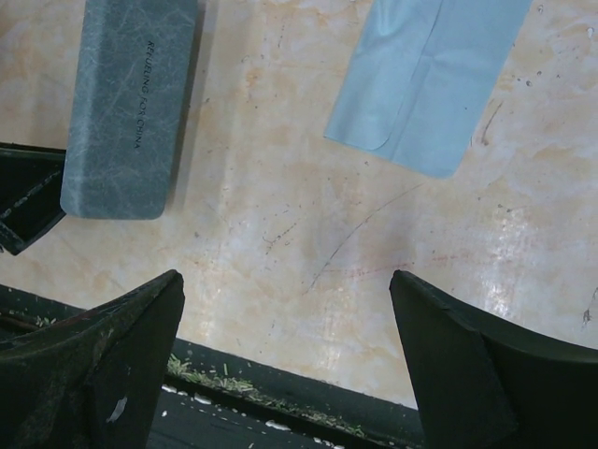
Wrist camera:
Prompt: The light blue cloth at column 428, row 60 — left of the gripper or not?
Response: no

Prompt: fingertips to the light blue cloth, forward component along the tool axis only, in centimetres? Digits only.
Response: 14.8

